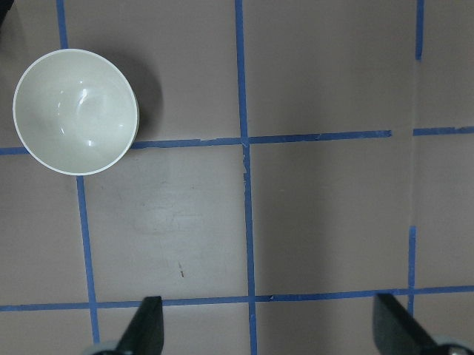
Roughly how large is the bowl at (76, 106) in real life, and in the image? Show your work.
True size ≈ 15.0 cm
Opposite edges: (31, 155), (117, 69)
Apparent size = √((117 - 31)² + (155 - 69)²) = 122 px
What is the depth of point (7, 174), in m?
0.492
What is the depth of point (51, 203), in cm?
49.7
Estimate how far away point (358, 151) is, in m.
0.485
